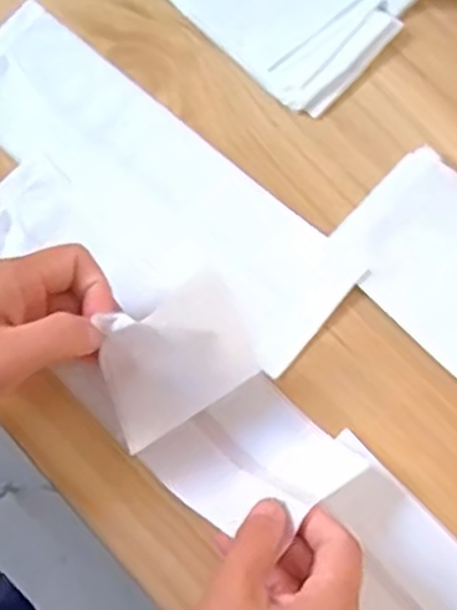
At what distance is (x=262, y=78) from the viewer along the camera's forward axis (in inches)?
17.16

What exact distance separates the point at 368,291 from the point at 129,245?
13.1cm

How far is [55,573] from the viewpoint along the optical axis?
0.879 m

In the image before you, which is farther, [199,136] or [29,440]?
[199,136]

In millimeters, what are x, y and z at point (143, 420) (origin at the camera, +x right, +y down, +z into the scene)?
(-43, 57, 386)

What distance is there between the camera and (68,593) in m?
0.874

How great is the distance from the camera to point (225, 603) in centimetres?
30.8

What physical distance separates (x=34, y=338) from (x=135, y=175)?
0.456 feet

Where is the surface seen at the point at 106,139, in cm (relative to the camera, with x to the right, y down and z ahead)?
(-6.9, -9.3, 42.6)

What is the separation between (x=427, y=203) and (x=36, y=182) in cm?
21.5

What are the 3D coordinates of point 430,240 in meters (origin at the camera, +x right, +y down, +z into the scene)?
(0.108, -0.035, 0.420)

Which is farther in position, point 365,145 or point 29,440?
point 365,145

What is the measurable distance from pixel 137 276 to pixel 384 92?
0.177m

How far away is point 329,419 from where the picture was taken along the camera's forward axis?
15.90 inches

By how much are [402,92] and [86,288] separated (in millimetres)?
221

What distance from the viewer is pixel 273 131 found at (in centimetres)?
43.5

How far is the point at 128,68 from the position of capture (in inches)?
17.37

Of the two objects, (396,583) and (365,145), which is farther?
(365,145)

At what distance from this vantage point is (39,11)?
436mm

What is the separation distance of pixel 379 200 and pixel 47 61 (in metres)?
0.203

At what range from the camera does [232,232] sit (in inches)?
16.64
